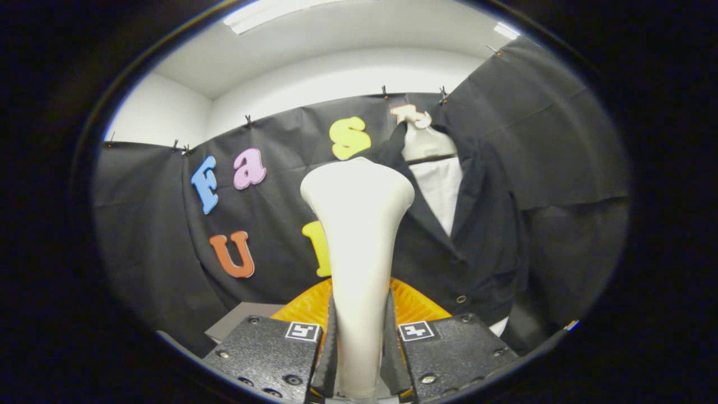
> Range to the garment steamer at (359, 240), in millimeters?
116
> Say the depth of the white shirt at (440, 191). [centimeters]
34.7
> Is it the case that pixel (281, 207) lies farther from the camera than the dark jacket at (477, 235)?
Yes
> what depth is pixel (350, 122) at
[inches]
31.4
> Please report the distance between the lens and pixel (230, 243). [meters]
0.778
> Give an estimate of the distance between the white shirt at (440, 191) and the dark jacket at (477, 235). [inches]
5.5
